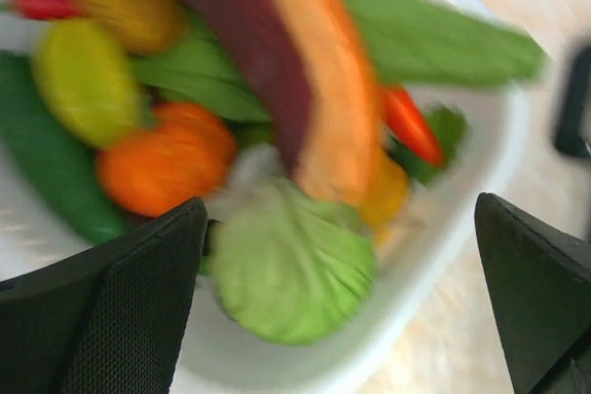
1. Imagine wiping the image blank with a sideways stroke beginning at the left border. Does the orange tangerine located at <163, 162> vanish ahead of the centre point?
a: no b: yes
b
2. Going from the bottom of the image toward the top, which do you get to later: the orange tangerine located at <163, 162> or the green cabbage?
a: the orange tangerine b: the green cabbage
a
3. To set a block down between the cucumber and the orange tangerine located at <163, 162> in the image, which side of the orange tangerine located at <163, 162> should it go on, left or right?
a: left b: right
a
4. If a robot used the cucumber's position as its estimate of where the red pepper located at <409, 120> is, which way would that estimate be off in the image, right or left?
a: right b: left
b
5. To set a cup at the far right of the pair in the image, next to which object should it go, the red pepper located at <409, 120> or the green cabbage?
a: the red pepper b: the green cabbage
a
